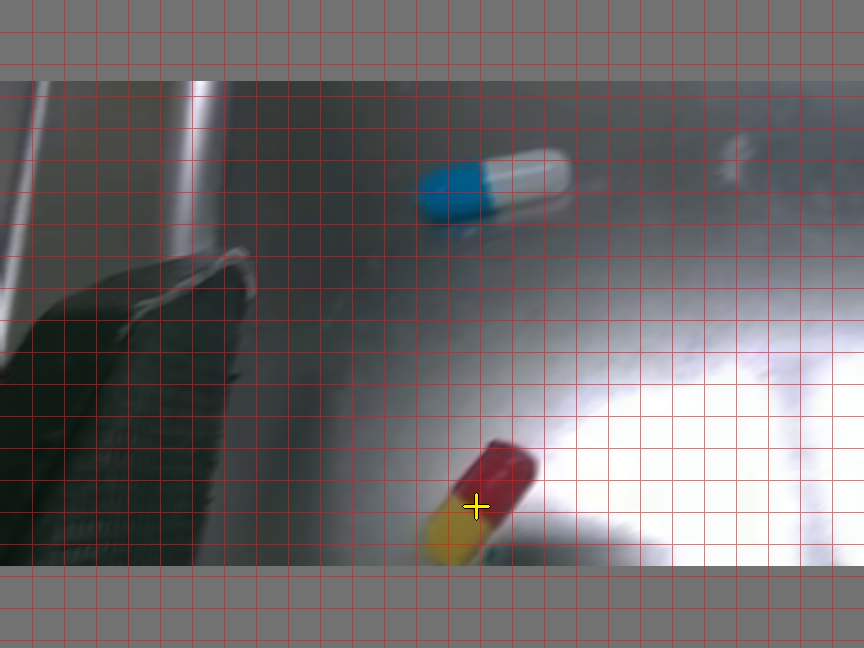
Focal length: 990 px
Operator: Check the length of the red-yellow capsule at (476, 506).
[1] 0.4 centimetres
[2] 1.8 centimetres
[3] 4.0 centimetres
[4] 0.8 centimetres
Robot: [2]
